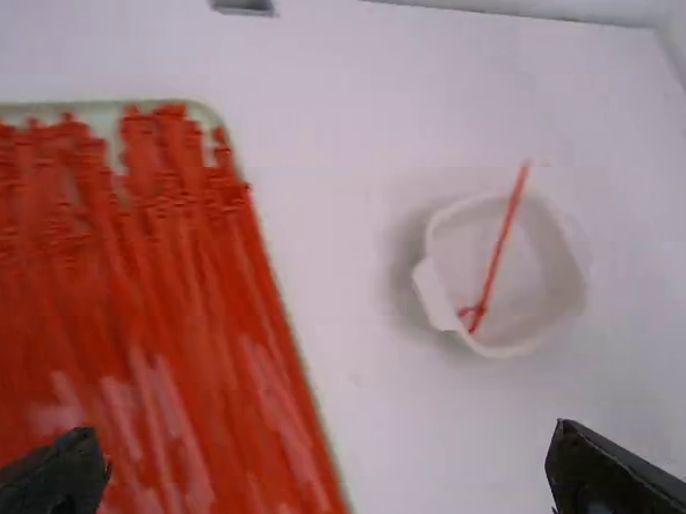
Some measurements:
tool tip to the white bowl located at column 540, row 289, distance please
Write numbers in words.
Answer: four hundred forty-one millimetres
